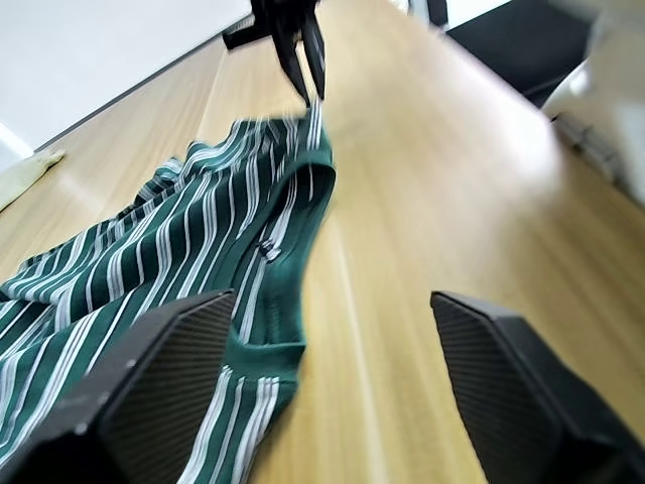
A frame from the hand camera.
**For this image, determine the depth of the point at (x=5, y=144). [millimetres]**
I'd say 766 millimetres.

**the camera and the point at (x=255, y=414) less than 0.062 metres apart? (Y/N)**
N

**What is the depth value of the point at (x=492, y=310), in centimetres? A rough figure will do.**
7 centimetres.

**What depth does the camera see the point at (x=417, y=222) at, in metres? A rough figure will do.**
I'd estimate 0.18 metres.

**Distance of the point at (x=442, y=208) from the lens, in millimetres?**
Around 181 millimetres.

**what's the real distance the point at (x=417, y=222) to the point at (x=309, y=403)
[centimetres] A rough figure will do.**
I'd say 12 centimetres.

